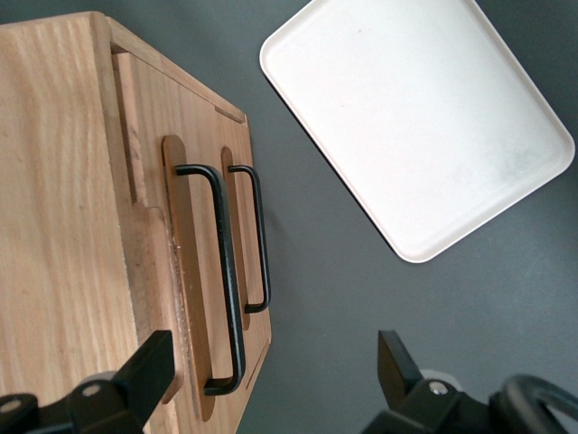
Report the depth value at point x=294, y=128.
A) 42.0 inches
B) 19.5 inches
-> B
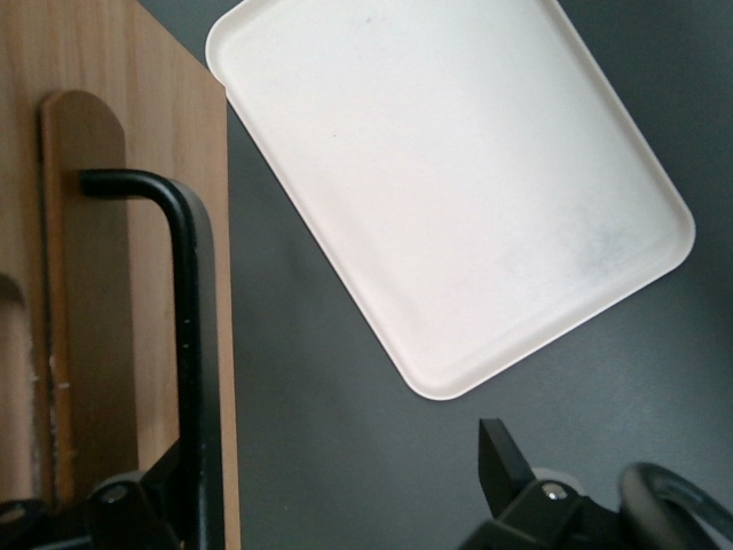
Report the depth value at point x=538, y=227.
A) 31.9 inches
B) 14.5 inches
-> B
